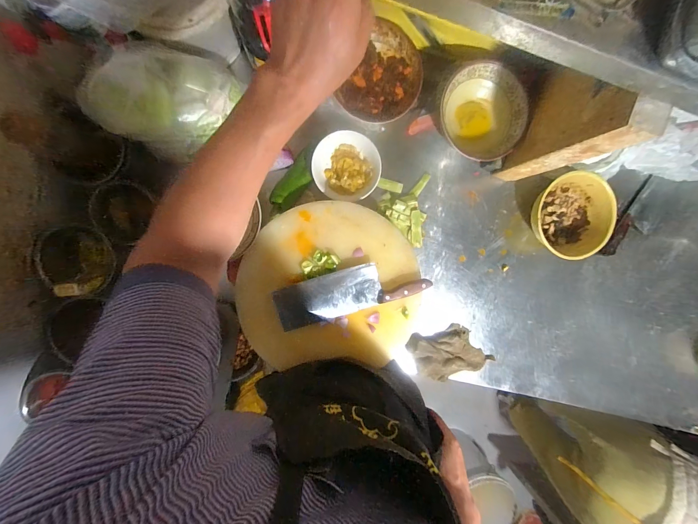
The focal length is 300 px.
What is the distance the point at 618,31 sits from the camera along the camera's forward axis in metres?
0.334

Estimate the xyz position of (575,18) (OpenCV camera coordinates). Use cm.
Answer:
(24.5, -26.3, 32.0)

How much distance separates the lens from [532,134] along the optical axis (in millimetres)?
601

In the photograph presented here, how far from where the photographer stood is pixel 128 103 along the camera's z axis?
0.450 m

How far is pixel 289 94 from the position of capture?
30.1 centimetres

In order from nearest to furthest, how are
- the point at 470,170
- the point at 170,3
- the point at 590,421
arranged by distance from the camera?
1. the point at 170,3
2. the point at 470,170
3. the point at 590,421

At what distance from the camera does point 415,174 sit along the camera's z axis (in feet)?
2.347

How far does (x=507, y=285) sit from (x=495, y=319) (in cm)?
9.5

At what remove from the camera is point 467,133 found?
2.210ft

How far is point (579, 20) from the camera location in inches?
12.62

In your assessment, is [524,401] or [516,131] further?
[524,401]

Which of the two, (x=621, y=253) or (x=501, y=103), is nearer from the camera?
(x=501, y=103)

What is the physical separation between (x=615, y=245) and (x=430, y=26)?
0.717m

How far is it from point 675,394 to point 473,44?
42.13 inches

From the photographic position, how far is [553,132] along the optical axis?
0.539 metres

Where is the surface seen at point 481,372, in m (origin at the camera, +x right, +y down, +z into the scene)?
(0.353, 0.295, 0.793)

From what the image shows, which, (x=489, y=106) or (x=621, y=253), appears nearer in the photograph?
(x=489, y=106)

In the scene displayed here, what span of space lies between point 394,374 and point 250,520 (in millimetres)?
501

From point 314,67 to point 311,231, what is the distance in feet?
1.174

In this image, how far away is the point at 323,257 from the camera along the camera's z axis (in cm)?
63.4

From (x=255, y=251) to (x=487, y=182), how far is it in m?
0.578

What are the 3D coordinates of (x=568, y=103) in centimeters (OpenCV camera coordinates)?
(38.5, -27.7, 51.9)

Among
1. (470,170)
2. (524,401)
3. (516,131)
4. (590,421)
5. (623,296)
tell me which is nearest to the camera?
(516,131)
